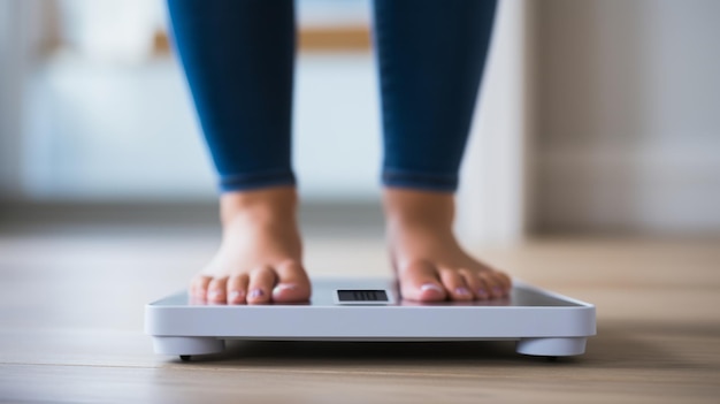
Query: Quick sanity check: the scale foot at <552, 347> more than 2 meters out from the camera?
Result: nope
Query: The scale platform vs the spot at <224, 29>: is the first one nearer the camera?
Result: yep
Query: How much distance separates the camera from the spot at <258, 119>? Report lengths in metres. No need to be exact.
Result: 1.10 meters
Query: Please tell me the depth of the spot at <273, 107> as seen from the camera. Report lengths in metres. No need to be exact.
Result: 1.11 meters
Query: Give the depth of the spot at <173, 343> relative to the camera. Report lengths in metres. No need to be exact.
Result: 0.94 meters
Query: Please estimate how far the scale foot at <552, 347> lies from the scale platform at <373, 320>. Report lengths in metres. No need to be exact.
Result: 0.13 meters
